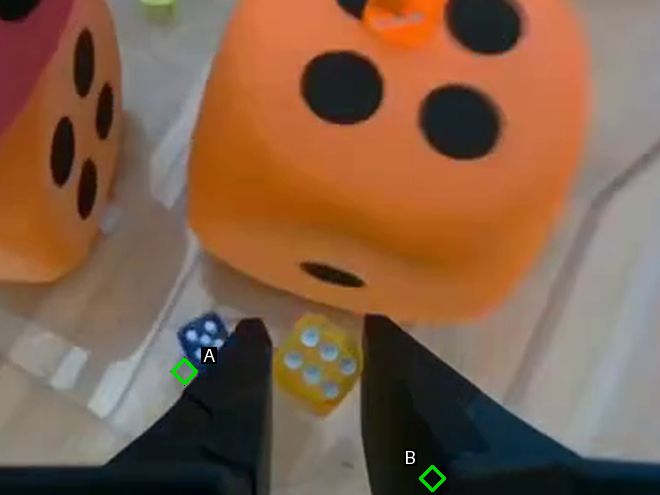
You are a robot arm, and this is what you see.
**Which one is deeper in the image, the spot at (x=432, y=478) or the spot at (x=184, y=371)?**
The spot at (x=184, y=371).

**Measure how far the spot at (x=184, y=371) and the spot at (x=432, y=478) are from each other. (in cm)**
16.6cm.

